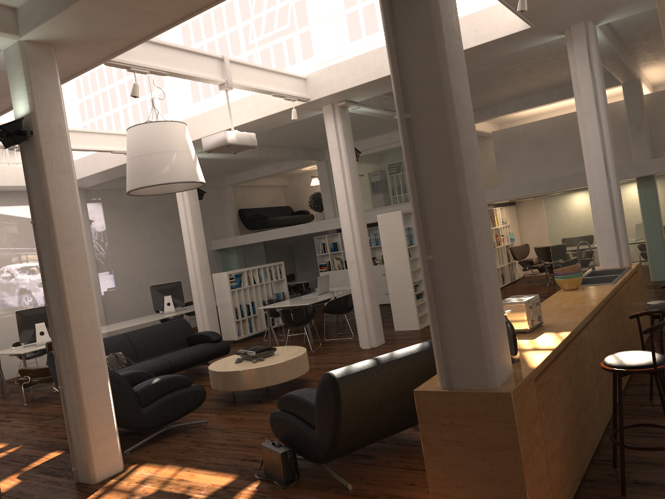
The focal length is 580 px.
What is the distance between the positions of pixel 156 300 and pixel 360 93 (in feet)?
29.5

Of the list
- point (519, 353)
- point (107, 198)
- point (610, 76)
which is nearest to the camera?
point (519, 353)

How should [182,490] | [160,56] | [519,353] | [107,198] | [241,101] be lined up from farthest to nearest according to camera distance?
[107,198] > [241,101] > [160,56] > [182,490] > [519,353]

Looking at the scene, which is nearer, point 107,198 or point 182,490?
point 182,490

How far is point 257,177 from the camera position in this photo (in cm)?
2130

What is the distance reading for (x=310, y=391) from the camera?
5788 millimetres

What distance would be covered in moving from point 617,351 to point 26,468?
7.43 m

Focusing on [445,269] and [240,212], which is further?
[240,212]

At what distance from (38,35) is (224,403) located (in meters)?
5.75

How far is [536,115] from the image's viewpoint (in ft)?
62.7

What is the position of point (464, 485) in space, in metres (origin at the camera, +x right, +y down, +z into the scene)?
(0.88, 1.57, 3.84)

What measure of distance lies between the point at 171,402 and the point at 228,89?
4903 mm

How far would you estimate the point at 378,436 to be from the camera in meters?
5.53

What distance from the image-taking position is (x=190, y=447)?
283 inches

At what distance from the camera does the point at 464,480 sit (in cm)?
383

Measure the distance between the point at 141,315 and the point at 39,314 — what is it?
5.54 m

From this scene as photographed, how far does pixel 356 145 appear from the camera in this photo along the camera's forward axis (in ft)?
61.6

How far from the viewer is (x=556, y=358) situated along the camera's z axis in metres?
4.63

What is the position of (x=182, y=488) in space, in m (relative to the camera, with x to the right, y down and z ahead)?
(-1.55, 2.46, 5.93)

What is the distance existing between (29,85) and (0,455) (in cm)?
524

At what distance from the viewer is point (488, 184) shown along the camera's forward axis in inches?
806

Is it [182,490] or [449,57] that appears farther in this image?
[182,490]

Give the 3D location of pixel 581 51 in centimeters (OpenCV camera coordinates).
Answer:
(387, -307, 894)
